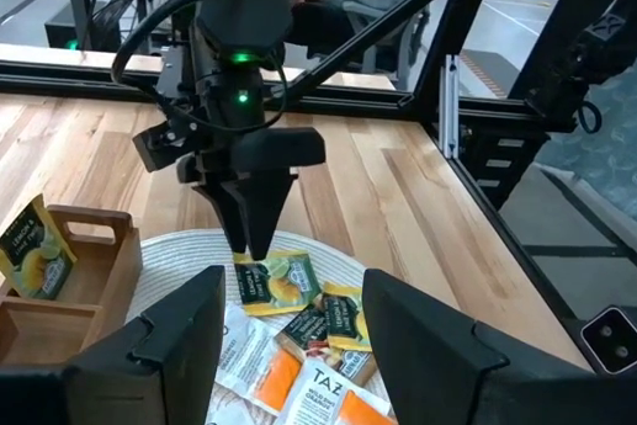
- Would turning the camera right swing it away from or toward the tray seen at <58, 303>?
- Away from.
- Of two statements, 'the tray seen at <58, 303> is left of the centre' and 'the tray seen at <58, 303> is right of the centre', which is false, the second or the first?
- The second.
